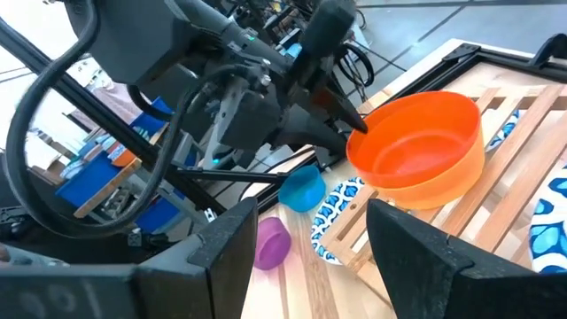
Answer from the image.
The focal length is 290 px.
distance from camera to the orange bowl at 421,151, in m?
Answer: 0.29 meters
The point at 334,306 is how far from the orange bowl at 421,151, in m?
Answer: 0.30 meters
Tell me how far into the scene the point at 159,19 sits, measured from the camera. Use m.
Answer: 0.18 meters
